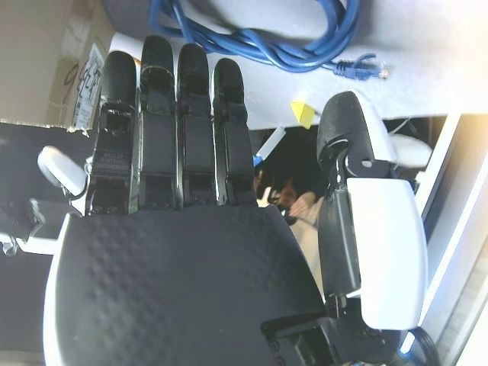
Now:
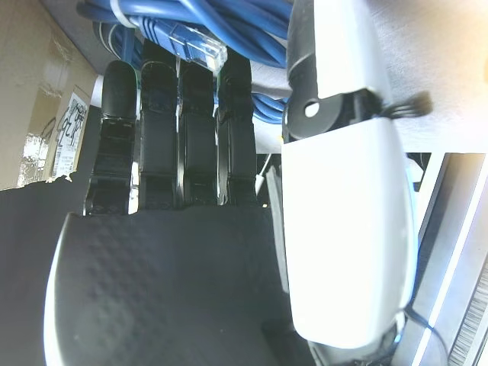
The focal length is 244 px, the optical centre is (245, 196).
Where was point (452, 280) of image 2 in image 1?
[454, 252]
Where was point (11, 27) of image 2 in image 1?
out of view
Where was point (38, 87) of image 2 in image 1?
[65, 29]
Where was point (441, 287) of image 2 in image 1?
[443, 259]
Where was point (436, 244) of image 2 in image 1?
[440, 219]
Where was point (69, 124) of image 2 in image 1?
[88, 76]
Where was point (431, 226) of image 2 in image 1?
[436, 201]
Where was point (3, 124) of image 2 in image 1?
[35, 58]
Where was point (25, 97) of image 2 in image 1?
[54, 36]
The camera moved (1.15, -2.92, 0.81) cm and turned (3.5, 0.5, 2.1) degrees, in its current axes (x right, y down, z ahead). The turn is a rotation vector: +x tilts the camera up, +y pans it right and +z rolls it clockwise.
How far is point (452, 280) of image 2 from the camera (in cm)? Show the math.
Match in image 1: (454, 252)
Lens distortion: too large to triangulate
Depth: about 35.2 cm
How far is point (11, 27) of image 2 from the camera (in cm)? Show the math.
Match in image 1: out of view, so can't triangulate
Depth: about 12.9 cm
